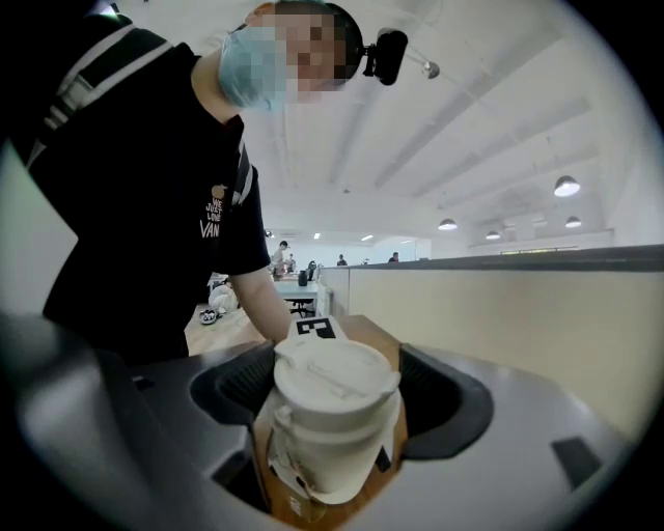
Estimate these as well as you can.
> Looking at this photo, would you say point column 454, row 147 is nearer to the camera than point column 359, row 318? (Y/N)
N
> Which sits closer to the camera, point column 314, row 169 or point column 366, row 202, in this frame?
I'd say point column 314, row 169.
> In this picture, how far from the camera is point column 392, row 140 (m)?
Around 2.66 metres.
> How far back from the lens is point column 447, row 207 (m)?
Roughly 4.65 metres.
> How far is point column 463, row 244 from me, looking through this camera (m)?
Estimated at 5.09 metres.
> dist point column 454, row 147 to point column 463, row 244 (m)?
Around 4.04 metres, point to point.
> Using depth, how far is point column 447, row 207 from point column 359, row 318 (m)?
Approximately 5.94 metres.
